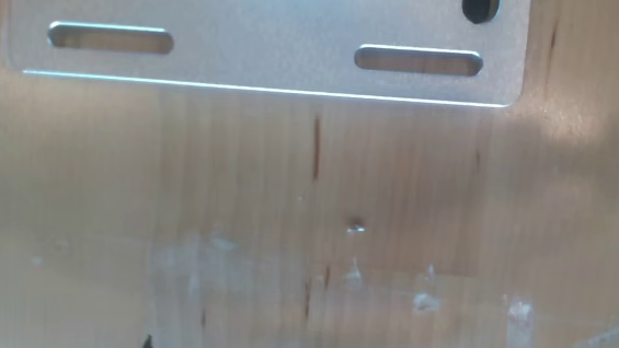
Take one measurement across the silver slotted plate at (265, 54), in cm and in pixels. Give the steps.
Real span ≈ 12.9 cm
Edges: (8, 25), (527, 25)
Span in pixels = 527 − 8 = 519 px
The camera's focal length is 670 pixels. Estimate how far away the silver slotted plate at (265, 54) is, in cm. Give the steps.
Depth = focal length × real span / span in pixels = 670 × 12.9 / 519 = 16.7 cm
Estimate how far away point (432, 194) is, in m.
0.174
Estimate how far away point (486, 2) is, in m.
0.165
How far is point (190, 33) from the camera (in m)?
0.167
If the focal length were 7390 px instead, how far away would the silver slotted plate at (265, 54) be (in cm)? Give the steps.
Depth = focal length × real span / span in pixels = 7390 × 12.9 / 519 = 183.7 cm
